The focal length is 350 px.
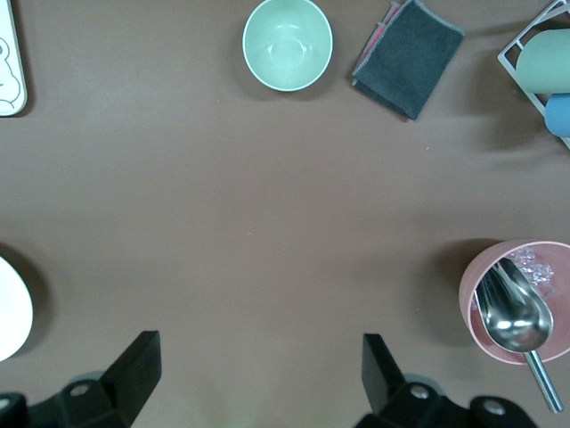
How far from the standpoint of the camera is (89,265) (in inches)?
22.76

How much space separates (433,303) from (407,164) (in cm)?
24.8

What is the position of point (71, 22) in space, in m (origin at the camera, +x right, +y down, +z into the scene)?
(-0.315, -0.281, 0.499)

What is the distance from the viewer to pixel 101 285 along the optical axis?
1.923 ft

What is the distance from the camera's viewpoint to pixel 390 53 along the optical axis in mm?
492

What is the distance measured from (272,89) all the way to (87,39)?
28.1 centimetres

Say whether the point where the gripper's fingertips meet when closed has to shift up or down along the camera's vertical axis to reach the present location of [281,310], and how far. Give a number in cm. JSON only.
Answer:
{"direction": "down", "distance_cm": 10.6}

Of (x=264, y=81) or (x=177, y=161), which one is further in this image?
(x=177, y=161)

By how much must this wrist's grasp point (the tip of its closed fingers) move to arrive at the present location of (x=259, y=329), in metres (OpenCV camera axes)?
(-0.038, 0.141, 0.442)

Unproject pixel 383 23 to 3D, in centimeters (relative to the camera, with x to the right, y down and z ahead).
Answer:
(14.0, -27.8, 49.7)

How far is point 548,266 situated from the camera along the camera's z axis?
548 mm

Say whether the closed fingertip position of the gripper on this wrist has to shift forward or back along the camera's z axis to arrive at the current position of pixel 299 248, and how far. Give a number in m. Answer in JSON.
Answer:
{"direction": "forward", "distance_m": 0.411}

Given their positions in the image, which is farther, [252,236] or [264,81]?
[252,236]

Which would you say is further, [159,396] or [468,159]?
[159,396]

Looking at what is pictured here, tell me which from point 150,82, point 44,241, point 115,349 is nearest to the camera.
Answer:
point 150,82

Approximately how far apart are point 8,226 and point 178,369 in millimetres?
376

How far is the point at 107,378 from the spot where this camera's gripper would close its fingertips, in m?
0.070

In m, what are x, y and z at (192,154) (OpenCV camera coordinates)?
(-0.148, -0.095, 0.540)

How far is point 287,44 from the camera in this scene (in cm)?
49.8

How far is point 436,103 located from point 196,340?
1.840 feet

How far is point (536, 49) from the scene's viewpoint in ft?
1.492

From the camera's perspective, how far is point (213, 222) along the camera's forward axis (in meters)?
0.564

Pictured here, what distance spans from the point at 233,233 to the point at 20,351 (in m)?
0.447

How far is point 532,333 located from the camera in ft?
1.655

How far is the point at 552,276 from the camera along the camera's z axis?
1.806ft

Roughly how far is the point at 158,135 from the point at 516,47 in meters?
0.557

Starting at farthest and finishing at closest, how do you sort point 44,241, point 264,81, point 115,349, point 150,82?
1. point 115,349
2. point 44,241
3. point 150,82
4. point 264,81
